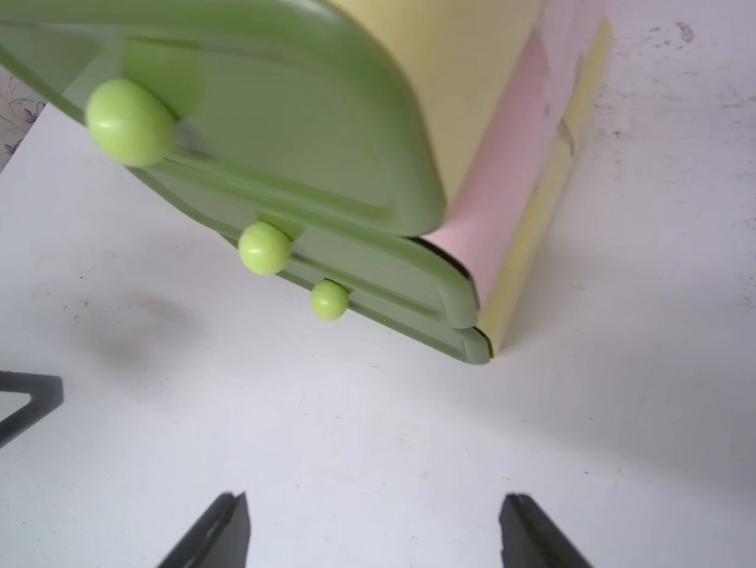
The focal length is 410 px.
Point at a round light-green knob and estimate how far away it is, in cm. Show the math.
Position in the image: (127, 116)
Edges: (102, 150), (155, 97)
Apparent size = sqrt((155 - 102)^2 + (150 - 97)^2) = 75 px
Actual size: about 2.2 cm
Distance from the camera = focal length * actual size / apparent size = 410 * 2.2 / 75 = 12.0 cm
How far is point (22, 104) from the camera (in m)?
0.599
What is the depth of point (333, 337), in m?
0.289
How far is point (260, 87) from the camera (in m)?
0.090
